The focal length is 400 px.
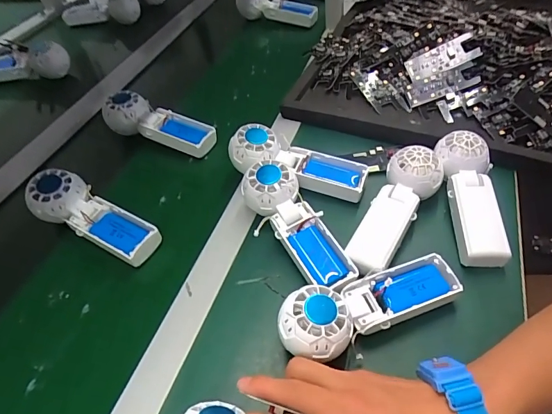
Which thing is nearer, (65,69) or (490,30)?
(490,30)

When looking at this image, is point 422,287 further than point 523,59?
No

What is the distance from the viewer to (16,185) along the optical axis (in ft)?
1.921

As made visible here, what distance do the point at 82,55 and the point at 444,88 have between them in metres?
0.871

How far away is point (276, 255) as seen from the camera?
0.435 metres

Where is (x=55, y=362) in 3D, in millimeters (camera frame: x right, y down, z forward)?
(-210, 149, 397)

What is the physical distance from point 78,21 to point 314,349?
92.6 centimetres

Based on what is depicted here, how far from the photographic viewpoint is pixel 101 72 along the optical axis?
1061 millimetres

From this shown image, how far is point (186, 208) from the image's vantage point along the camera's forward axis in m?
0.522

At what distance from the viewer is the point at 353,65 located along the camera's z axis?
62.2 cm

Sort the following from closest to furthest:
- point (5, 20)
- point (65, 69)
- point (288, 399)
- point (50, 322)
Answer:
point (288, 399) → point (50, 322) → point (65, 69) → point (5, 20)

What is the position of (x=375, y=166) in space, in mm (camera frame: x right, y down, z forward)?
(128, -52, 502)

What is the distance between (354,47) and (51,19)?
70.8 centimetres

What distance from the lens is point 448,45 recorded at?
57.1cm

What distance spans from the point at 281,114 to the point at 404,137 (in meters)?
0.184

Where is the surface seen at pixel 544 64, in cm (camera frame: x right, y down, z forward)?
(38.7, -20.6, 54.9)

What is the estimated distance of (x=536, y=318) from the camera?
340mm

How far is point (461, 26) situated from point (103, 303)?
646 millimetres

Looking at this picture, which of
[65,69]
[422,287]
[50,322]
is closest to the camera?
[422,287]

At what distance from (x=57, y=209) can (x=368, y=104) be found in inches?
17.02

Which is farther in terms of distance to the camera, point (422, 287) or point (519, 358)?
point (422, 287)

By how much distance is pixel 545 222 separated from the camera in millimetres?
668

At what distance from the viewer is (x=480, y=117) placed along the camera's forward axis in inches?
20.76
